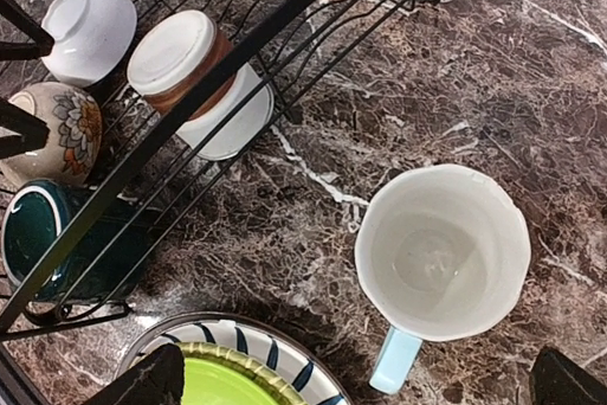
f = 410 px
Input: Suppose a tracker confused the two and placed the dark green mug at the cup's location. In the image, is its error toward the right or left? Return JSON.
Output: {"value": "right"}
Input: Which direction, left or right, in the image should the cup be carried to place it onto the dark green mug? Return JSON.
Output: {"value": "left"}
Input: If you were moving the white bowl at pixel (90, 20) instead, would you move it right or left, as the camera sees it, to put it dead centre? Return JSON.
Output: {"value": "right"}
